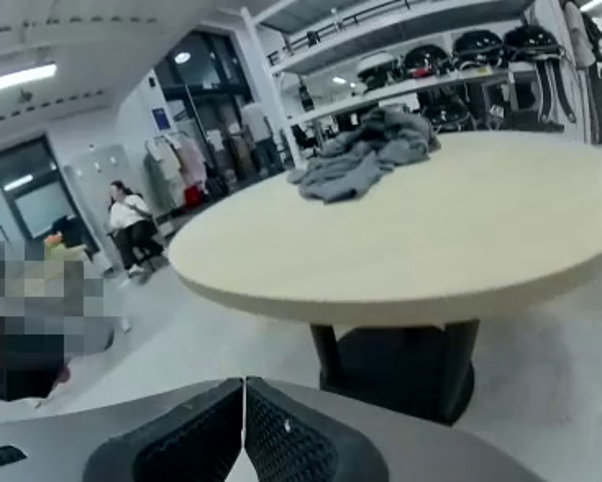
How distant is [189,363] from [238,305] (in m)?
1.214

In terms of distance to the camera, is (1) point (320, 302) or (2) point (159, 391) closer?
(1) point (320, 302)

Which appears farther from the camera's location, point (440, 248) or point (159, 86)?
point (159, 86)

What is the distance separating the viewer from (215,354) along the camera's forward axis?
116.9cm

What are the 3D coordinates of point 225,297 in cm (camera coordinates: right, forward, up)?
(-7.1, 22.4, -5.4)

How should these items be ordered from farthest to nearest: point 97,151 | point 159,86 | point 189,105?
point 189,105
point 159,86
point 97,151

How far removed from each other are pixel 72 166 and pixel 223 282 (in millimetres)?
3816

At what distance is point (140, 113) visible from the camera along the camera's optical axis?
12.078 feet

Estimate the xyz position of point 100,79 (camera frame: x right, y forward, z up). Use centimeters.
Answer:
(-274.4, 252.9, 248.3)

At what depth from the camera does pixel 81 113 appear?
275.8 cm

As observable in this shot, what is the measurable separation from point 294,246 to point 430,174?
284 mm

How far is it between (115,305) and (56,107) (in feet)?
10.946

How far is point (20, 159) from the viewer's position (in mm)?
2158

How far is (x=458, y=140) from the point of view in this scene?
677mm

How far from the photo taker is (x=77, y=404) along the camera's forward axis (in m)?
0.898

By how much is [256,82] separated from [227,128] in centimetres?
174.6

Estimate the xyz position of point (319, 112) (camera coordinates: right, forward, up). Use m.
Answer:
(0.155, 1.716, 0.920)

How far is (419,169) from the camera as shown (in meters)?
0.451

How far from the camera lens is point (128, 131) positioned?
11.471 feet

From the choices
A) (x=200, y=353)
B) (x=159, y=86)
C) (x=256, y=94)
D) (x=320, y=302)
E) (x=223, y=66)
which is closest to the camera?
(x=320, y=302)

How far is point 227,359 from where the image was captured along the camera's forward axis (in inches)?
44.10

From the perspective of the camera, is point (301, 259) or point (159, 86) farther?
point (159, 86)

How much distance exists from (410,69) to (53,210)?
4619 millimetres
